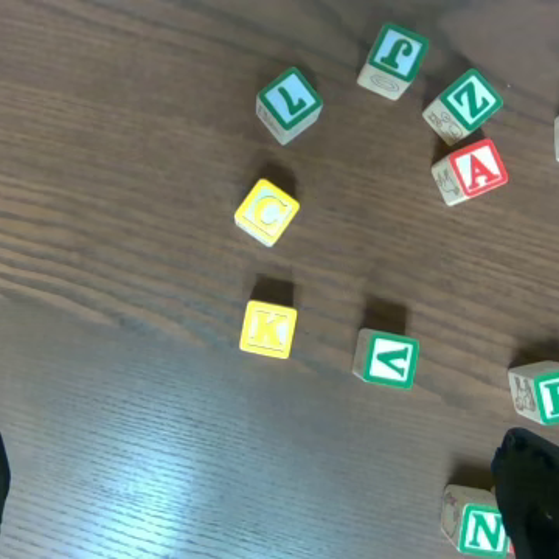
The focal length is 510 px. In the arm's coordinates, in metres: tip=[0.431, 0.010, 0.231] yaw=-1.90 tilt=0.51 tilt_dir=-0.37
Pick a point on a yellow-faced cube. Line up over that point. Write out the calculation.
Yellow-faced cube: at (267, 210)
Going straight down, the gripper lands at: (235, 350)
Gap right in the image ≈ 0.019 m
Gap up in the image ≈ 0.087 m
Image right, in the arm's axes = (cos(yaw), sin(yaw)) = (cos(-1.90), sin(-1.90)) = (-0.323, -0.946)
Image up, in the arm's axes = (-sin(yaw), cos(yaw)) = (0.946, -0.323)
Move = gap right × image right + gap up × image up = 0.019 × (-0.323, -0.946) + 0.087 × (0.946, -0.323) = (0.076, -0.046) m
Goal = tip + move = (0.431, 0.010) + (0.076, -0.046) = (0.507, -0.036) m
Length of the move = √(0.076² + (-0.046)²) = 0.089 m
Lined up already (within 0.02 m)? 0.089 ≥ 0.02, so no
